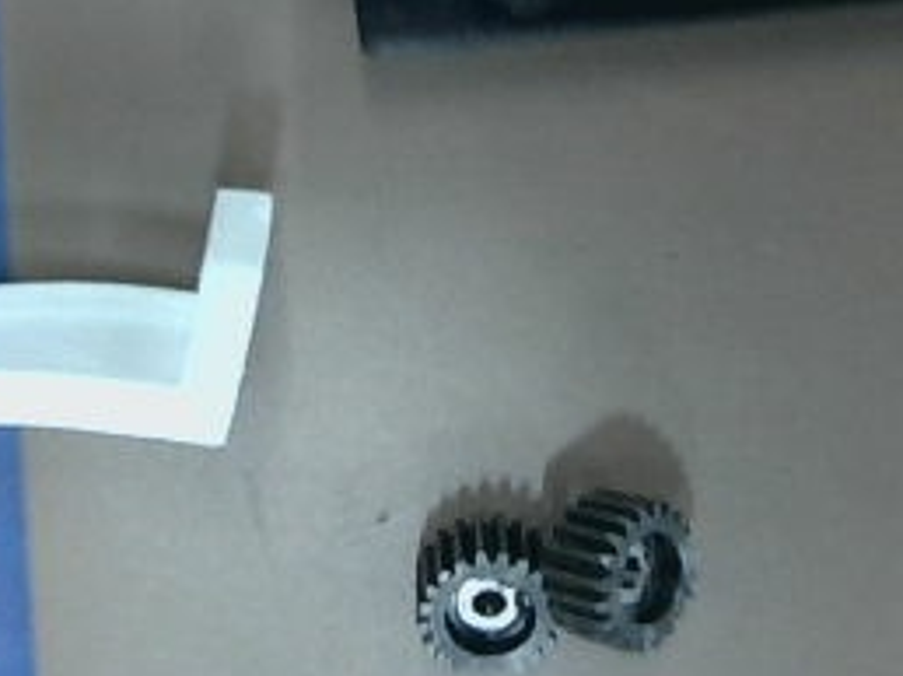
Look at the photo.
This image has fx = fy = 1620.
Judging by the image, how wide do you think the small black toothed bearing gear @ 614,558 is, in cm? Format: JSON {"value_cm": 2.2}
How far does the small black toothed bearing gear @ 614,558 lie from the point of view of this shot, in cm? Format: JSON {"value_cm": 22.6}
